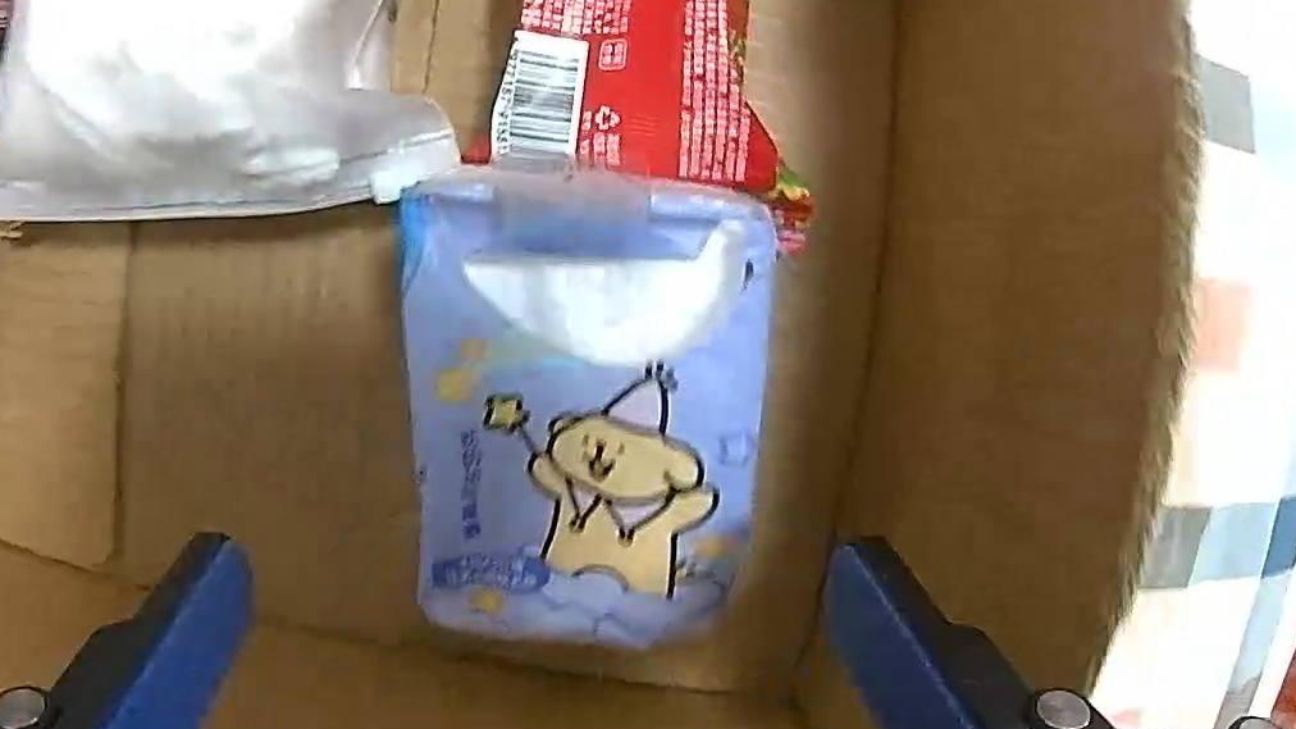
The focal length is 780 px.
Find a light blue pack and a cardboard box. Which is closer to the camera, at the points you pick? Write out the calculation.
Light blue pack: at (589, 320), depth ≈ 14.1 cm
Cardboard box: at (19, 425), depth ≈ 19.9 cm
Depths: 14.1 < 19.9
Answer: light blue pack
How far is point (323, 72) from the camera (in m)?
0.148
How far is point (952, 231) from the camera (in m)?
0.146
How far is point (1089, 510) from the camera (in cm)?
9.2
